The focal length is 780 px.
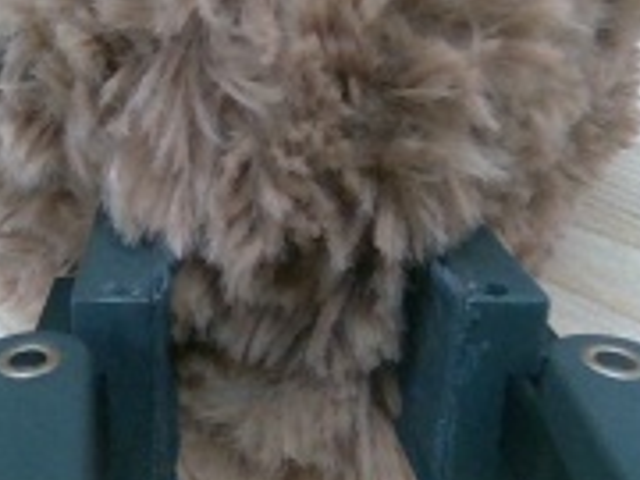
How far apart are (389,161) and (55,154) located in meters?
0.04

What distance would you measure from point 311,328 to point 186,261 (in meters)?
0.01

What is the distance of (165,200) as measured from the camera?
7.6 cm

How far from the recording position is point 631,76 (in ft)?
0.30

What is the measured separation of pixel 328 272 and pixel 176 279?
15mm

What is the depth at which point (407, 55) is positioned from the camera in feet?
0.24

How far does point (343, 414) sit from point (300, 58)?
0.04 meters

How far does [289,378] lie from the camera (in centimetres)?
8.5

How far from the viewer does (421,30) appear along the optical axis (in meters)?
0.07

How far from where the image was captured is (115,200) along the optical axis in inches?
3.05

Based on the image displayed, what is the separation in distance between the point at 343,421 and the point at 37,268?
39 mm

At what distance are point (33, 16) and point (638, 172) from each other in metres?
0.11

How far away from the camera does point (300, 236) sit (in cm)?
7.7

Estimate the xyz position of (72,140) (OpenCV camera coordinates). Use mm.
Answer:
(-26, -10, 79)

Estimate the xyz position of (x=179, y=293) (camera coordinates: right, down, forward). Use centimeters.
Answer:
(-1.5, 0.5, 7.9)

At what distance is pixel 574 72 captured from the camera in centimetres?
8.0

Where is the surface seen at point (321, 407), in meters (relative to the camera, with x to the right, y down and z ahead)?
(0.000, 0.018, 0.085)

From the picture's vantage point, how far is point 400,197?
0.08 meters
